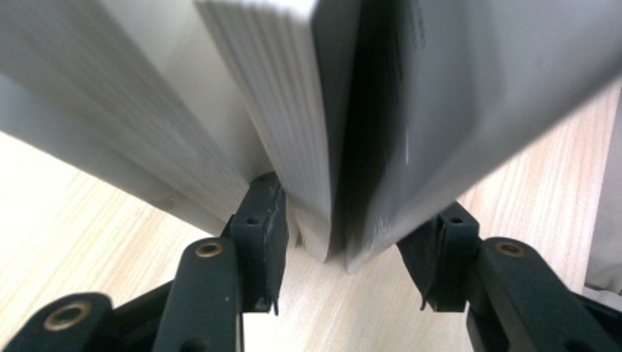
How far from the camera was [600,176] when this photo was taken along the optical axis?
9.03 inches

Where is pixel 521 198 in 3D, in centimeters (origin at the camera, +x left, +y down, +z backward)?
(-15.1, 1.6, -22.7)

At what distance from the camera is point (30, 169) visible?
0.256 m

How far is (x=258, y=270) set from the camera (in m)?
0.075

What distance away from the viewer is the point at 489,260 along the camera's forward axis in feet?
0.217

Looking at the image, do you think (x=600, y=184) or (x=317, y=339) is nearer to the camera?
(x=317, y=339)

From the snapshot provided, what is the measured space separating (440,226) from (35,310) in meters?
0.274

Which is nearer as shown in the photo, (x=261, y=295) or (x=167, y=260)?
(x=261, y=295)

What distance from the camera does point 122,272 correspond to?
0.224 metres

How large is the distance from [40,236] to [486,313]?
0.294 meters

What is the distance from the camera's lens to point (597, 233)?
0.301 meters

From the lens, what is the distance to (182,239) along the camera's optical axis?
0.231m

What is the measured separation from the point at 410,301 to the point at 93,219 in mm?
237

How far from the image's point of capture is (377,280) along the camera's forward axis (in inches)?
8.44

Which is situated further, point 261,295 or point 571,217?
point 571,217

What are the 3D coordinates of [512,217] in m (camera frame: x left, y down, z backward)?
(-0.142, 0.029, -0.223)

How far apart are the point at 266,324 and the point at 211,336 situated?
176 mm
